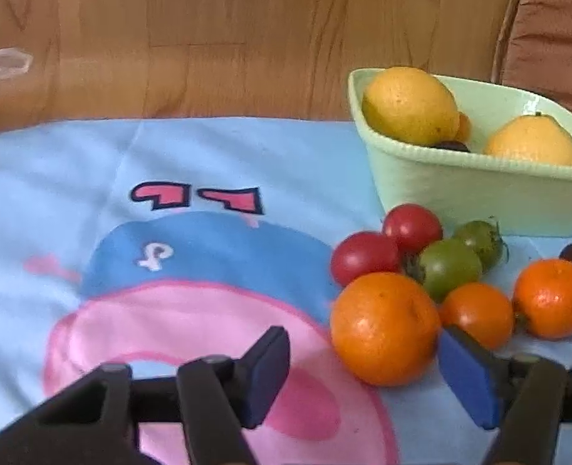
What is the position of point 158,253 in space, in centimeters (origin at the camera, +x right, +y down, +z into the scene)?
(-6.2, 1.0, 22.2)

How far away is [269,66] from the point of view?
0.408m

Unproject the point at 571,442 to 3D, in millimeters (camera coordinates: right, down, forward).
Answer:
(103, 81, 138)

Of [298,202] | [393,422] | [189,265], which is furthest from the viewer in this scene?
[298,202]

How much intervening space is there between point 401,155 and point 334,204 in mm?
63

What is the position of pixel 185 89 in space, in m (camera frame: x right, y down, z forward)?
(-0.093, -0.126, 0.399)

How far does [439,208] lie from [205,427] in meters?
0.193

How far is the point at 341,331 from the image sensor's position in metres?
0.156

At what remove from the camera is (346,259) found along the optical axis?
0.639ft

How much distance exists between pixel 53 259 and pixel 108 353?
0.071 metres

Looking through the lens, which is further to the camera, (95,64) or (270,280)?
(95,64)

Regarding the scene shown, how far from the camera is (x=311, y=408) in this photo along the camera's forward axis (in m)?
0.156

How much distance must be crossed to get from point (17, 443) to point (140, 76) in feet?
1.250

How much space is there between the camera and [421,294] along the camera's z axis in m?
0.160

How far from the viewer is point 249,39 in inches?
15.50

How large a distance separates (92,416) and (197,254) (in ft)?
0.463

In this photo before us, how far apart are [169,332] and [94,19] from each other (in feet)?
1.039

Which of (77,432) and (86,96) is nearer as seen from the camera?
(77,432)

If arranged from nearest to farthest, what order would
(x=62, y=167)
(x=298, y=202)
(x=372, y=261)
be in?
(x=372, y=261) < (x=298, y=202) < (x=62, y=167)

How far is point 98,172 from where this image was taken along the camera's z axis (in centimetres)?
28.7

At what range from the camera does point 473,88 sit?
349mm

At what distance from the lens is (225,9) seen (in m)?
0.373

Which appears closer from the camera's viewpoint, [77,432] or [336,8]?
[77,432]
